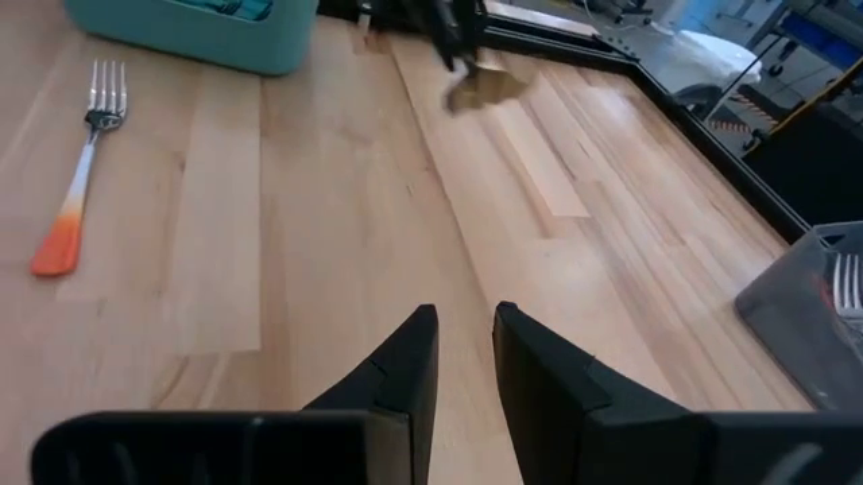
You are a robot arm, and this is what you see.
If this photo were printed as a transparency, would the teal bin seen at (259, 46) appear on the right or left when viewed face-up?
left
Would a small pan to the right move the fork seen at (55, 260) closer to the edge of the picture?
yes
